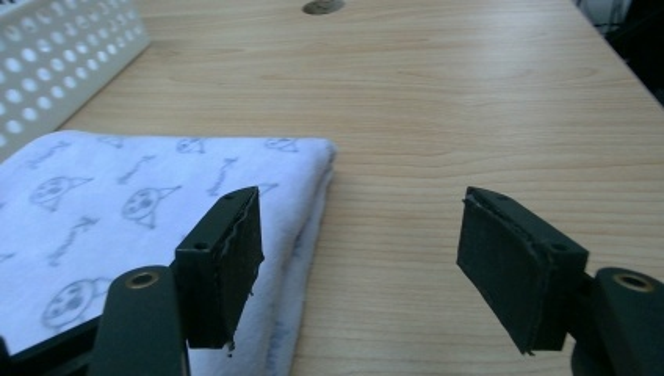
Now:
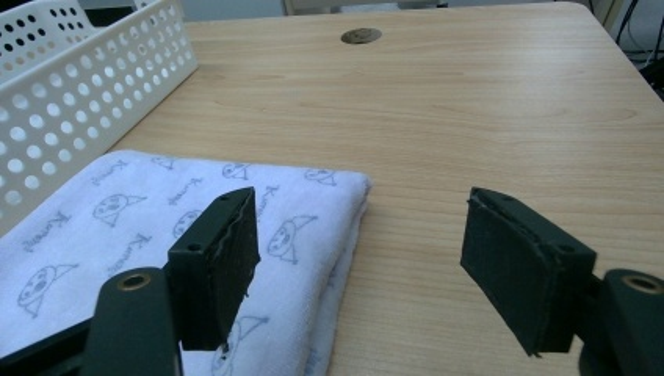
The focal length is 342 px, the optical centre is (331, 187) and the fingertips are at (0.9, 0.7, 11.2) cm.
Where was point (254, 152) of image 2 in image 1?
[212, 127]
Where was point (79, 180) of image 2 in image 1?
[11, 165]
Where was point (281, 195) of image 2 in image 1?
[239, 165]
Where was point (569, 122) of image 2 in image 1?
[533, 82]
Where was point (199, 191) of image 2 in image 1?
[152, 169]
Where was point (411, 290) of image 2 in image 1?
[381, 256]
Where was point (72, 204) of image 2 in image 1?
[6, 190]
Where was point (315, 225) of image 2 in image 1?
[276, 193]
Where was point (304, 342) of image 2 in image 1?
[267, 314]
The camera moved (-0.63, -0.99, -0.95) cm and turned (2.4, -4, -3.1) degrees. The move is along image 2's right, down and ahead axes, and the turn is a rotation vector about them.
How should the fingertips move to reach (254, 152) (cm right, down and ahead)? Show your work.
Match in image 1: (212, 127)
Lens distortion: small
Without the rotation = (212, 127) rotated by (-2.4, 4, 3.1) degrees = (242, 137)
Parallax in y = 137 - 152 = -15 px
Pixels from centre = 137 - 187 = -50 px
Depth = (focal length * move down - pixels from centre * move ahead) / parallax = (342 * (-0.99) - (-50) * (-0.95)) / (-15) = (-338.58 - 47.5) / (-15) = -386.08 / (-15) = 25.7 cm
Right of the camera = (x - centre x) * depth / focal length = (254 - 331) * 25.7 / 342 = -5.8 cm
Down from the camera = (y - centre y) * depth / focal length = (152 - 187) * 25.7 / 342 = -2.6 cm
From the fingertips = (right, down, depth) - fingertips = (-5.8, -2.6, 25.7) - (0.9, 0.7, 11.2) = (-6.7, -3.3, 14.5) cm
Between the fingers? no
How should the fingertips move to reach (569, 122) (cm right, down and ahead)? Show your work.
Match in image 1: (533, 82)
Lens distortion: small
Without the rotation = (533, 82) rotated by (-2.4, 4, 3.1) degrees = (569, 105)
Parallax in y = 105 - 122 = -17 px
Pixels from centre = 105 - 187 = -82 px
Depth = (focal length * move down - pixels from centre * move ahead) / parallax = (342 * (-0.99) - (-82) * (-0.95)) / (-17) = (-338.58 - 77.9) / (-17) = -416.48 / (-17) = 24.5 cm
Right of the camera: about 17.3 cm
Down from the camera: about -4.7 cm
From the fingertips = (right, down, depth) - fingertips = (17.3, -4.7, 24.5) - (0.9, 0.7, 11.2) = (16.4, -5.4, 13.3) cm
Between the fingers? no
